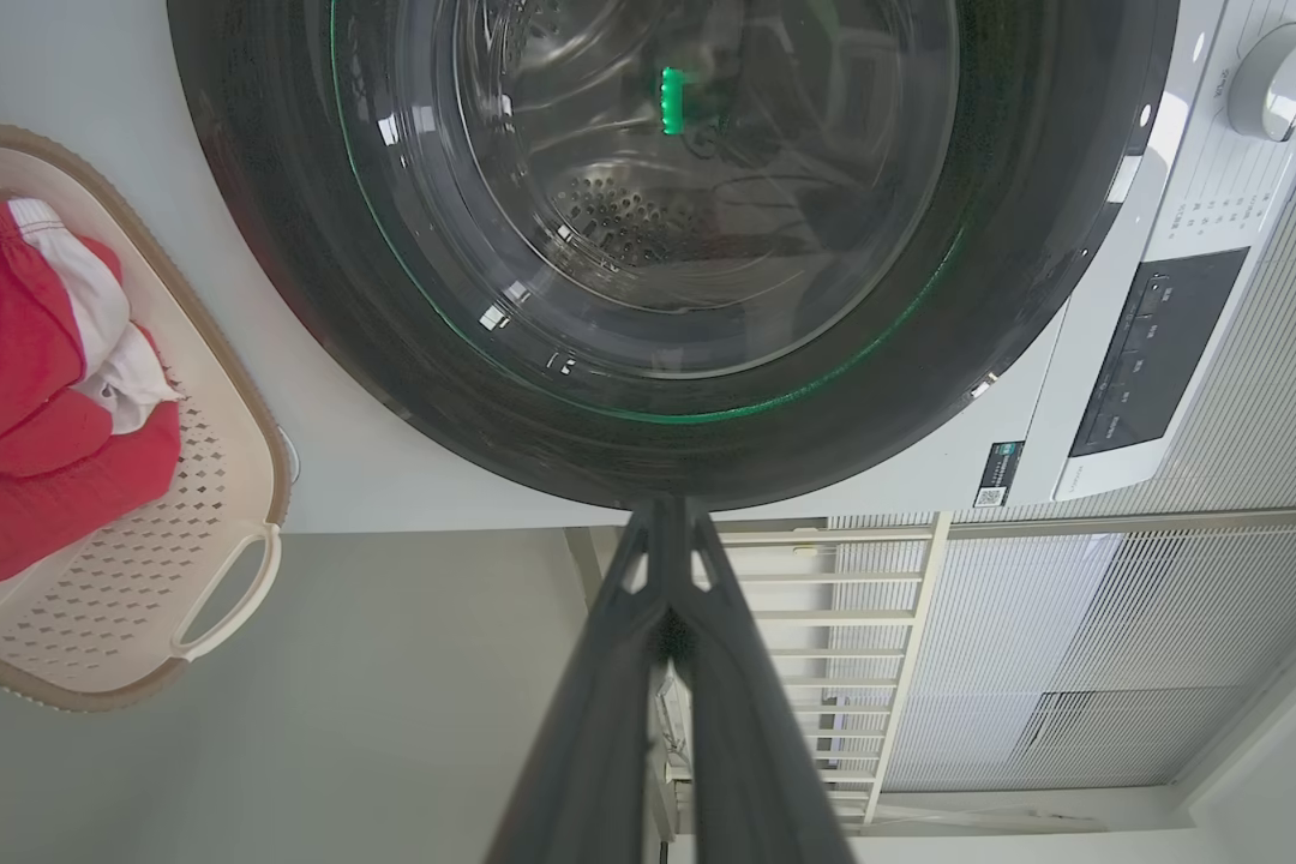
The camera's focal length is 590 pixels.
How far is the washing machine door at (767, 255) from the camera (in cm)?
33.9
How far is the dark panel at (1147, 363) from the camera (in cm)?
43.1
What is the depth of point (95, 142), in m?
0.35
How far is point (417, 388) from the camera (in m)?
0.39
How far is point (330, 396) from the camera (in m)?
0.45
